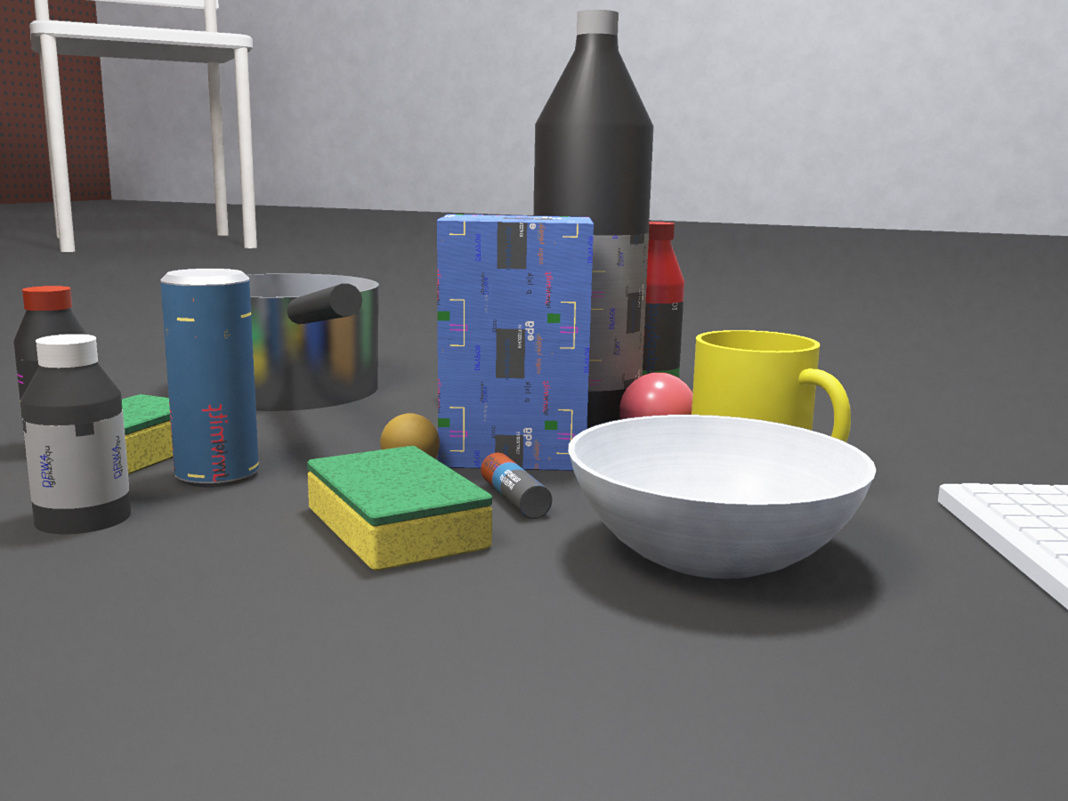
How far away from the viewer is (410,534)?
505mm

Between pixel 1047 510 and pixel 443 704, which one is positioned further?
pixel 1047 510

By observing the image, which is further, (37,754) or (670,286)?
(670,286)

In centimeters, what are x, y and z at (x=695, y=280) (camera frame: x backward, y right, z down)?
(-177.5, 29.3, -21.7)

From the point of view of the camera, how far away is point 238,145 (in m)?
4.124

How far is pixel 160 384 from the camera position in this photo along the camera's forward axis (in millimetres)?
896

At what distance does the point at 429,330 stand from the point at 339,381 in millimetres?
384

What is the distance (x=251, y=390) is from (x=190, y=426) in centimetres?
4.4

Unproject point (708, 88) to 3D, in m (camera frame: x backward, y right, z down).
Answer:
(-3.468, 0.620, -1.107)

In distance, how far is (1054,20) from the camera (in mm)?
3091

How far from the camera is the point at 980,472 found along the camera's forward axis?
68.6cm

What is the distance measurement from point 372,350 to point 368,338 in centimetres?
1.5

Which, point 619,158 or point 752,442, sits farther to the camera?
point 619,158

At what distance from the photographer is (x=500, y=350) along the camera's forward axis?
2.135ft

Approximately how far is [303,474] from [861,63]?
10.358 feet

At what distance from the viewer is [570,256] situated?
635 millimetres

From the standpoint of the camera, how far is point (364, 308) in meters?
0.842
